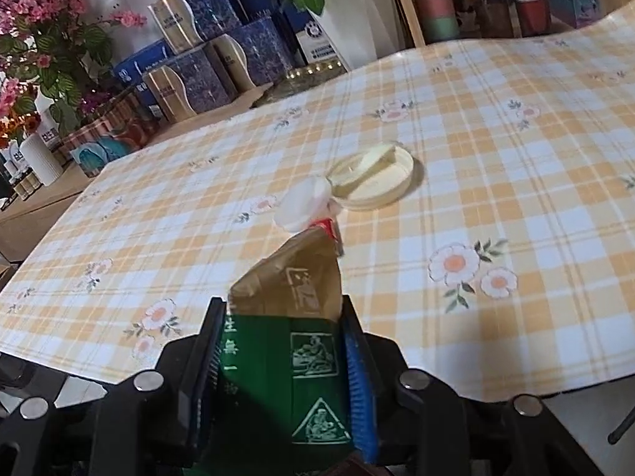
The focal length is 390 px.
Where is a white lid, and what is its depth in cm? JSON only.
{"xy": [305, 201], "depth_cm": 36.7}
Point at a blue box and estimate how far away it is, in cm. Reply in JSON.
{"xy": [201, 10], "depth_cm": 83.1}
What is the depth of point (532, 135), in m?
0.326
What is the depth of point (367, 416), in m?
0.072
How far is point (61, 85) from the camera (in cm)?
107.3
